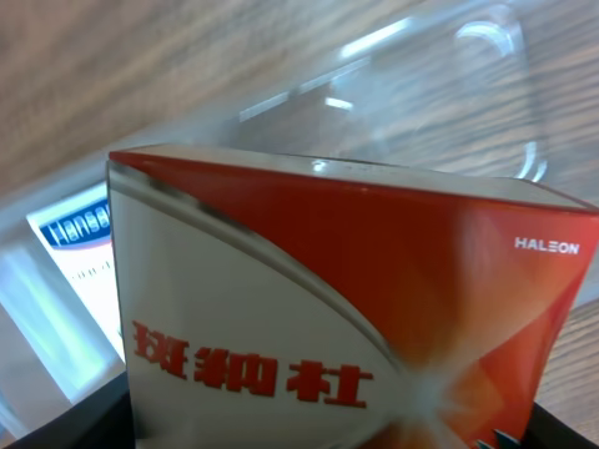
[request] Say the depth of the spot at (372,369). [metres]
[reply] around 0.061 m
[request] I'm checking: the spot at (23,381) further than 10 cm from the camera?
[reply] yes
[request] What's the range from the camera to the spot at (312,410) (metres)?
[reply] around 0.063 m
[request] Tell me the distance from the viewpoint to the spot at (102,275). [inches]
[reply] around 9.0 in
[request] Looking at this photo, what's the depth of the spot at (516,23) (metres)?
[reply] around 0.221 m
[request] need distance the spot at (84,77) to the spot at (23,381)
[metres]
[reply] around 0.227 m
